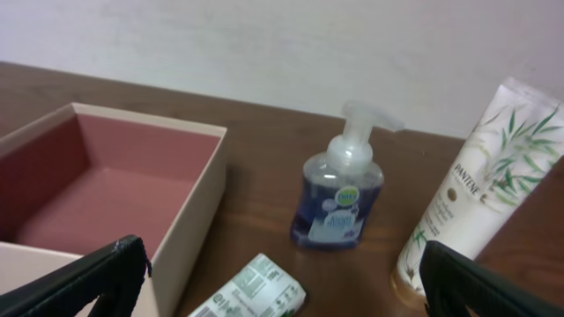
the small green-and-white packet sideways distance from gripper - 2.0 cm to the left
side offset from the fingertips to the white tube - 13.7 cm to the right
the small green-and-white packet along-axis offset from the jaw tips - 9.6 cm
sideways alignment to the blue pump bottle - 5.7 cm to the right
